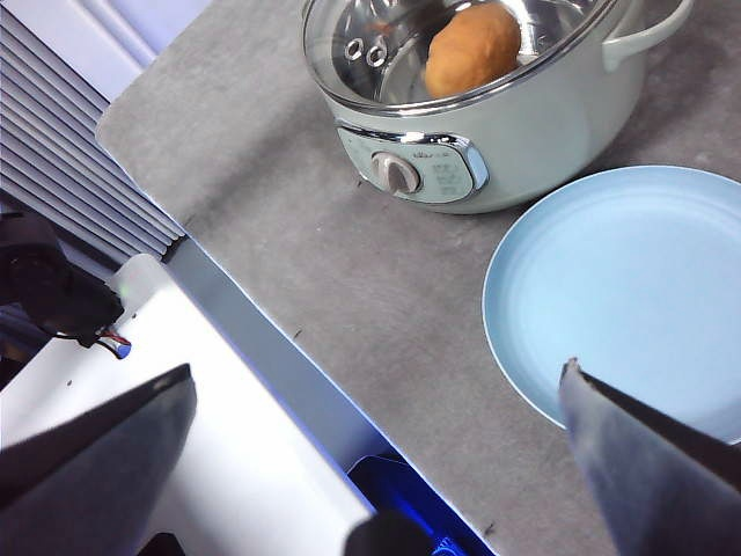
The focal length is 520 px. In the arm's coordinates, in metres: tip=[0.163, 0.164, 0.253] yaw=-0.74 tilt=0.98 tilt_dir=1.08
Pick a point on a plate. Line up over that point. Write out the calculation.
Plate: pixel (631, 295)
Where the gripper would land: (508, 514)
Error right in the image ~ 0.100 m
Error up in the image ~ 0.131 m
Image right, in the arm's axes = (cos(yaw), sin(yaw)) = (cos(-0.74), sin(-0.74)) = (0.738, -0.674)
Image up, in the arm's axes = (-sin(yaw), cos(yaw)) = (0.674, 0.738)
Move = error right * image right + error up * image up = 0.100 * (0.738, -0.674) + 0.131 * (0.674, 0.738) = (0.162, 0.029) m
Goal = tip + move = (0.163, 0.164) + (0.162, 0.029) = (0.325, 0.193) m
Distance to move = sqrt(0.162**2 + 0.029**2) = 0.165 m
Already lined up (within 0.02 m)? 0.165 >= 0.02, so no
